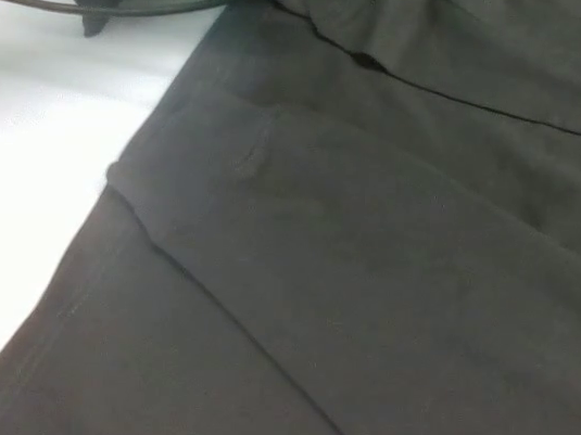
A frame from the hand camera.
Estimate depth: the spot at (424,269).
~0.479 m
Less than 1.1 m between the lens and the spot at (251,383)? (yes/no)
yes
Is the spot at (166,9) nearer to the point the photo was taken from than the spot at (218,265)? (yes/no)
no
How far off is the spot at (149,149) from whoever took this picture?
~0.563 m
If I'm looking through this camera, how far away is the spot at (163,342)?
~0.496 m
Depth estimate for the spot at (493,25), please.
~0.547 m
